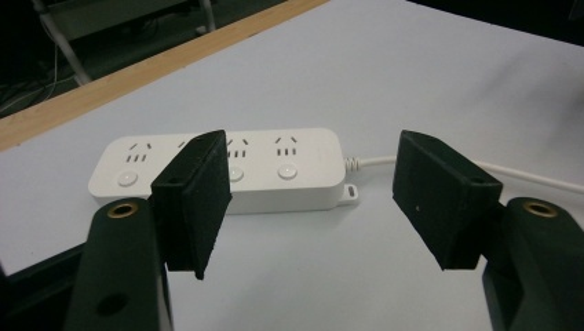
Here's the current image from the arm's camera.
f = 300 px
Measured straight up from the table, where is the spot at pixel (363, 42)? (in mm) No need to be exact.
0 mm
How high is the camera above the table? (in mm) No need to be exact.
213 mm
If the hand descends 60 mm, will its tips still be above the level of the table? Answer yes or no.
Yes
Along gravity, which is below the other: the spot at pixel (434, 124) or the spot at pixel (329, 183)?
The spot at pixel (434, 124)
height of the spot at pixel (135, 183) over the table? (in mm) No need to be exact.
33 mm
